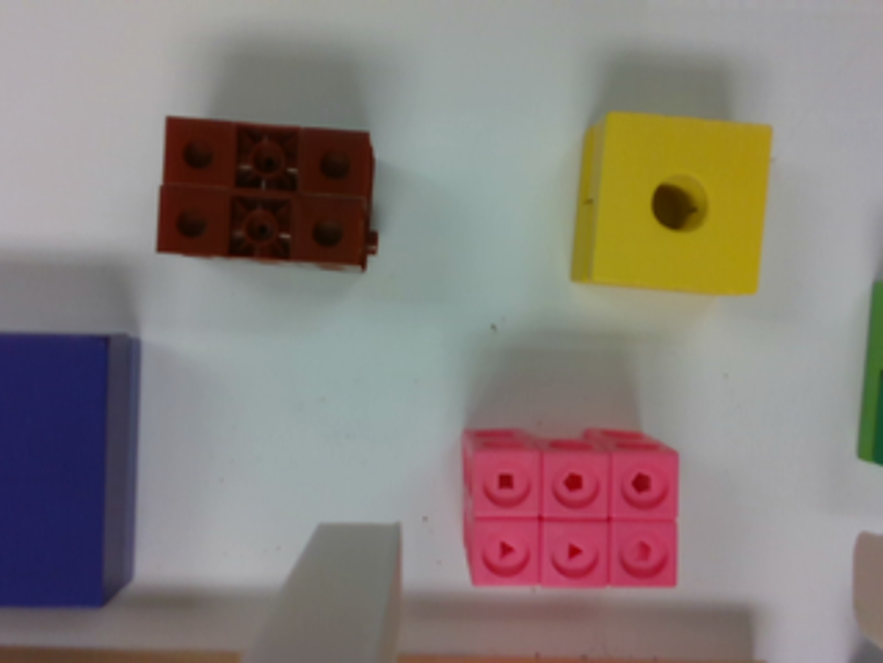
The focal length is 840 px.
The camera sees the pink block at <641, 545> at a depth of 0.248 m.
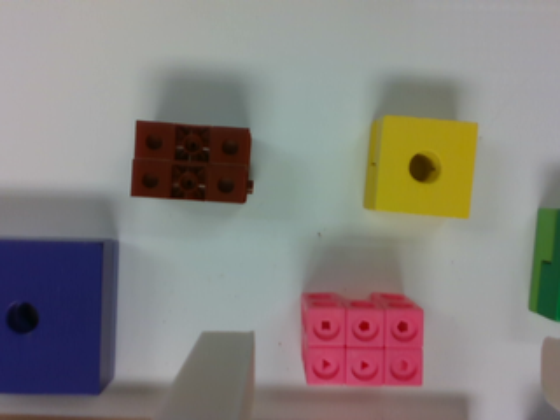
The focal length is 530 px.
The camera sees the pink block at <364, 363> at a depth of 0.275 m.
